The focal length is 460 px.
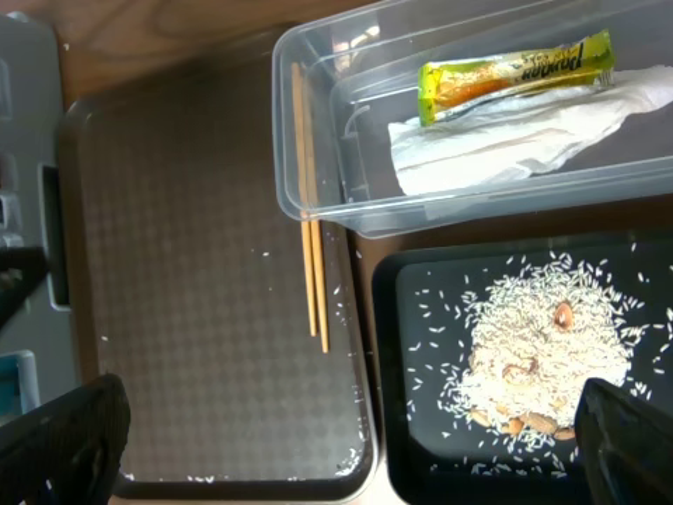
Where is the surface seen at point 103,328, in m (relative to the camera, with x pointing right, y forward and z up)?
(-0.237, 0.466, -0.078)

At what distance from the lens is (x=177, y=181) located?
1.450 ft

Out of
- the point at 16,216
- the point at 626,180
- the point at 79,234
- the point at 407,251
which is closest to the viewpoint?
the point at 626,180

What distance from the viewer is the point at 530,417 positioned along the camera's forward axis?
1.091 ft

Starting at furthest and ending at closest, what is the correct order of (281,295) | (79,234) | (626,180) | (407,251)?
1. (79,234)
2. (281,295)
3. (407,251)
4. (626,180)

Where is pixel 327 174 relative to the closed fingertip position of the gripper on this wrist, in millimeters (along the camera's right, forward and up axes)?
(-8, 243, 92)

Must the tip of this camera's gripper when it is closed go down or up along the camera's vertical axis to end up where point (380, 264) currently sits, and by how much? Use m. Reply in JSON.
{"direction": "up", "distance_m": 0.025}

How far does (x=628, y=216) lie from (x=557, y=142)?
0.252 ft

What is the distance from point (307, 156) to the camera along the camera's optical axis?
302mm

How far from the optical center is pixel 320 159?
0.327 m

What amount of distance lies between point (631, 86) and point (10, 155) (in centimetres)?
52.7

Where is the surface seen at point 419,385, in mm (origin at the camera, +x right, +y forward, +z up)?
(66, 360, -105)

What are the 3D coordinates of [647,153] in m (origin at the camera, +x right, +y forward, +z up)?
(0.216, 0.309, 0.069)

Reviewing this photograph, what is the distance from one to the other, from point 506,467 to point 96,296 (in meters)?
0.414

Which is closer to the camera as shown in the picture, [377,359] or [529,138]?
[529,138]

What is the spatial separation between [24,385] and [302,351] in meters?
0.258

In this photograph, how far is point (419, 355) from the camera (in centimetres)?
36.1

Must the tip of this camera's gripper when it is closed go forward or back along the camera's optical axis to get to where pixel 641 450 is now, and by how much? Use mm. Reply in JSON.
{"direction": "back", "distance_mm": 21}

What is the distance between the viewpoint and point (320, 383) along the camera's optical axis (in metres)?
0.387

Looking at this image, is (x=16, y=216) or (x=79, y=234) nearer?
(x=16, y=216)

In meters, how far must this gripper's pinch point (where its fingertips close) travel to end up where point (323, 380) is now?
0.301

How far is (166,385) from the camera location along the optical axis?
1.442 feet

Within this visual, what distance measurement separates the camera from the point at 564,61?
12.11 inches

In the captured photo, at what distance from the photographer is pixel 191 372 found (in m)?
0.430

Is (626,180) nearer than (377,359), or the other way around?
(626,180)

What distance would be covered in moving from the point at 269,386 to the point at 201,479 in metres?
0.115

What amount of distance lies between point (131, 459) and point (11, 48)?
42.7 centimetres
